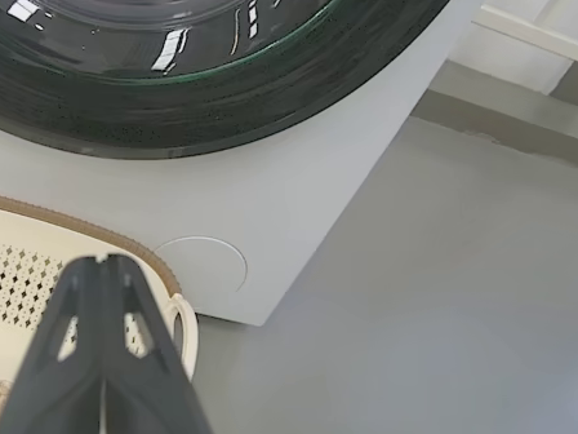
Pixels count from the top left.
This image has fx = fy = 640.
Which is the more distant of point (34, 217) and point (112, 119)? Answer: point (34, 217)
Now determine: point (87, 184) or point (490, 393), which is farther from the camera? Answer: point (490, 393)
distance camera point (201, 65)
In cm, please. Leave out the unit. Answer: 44
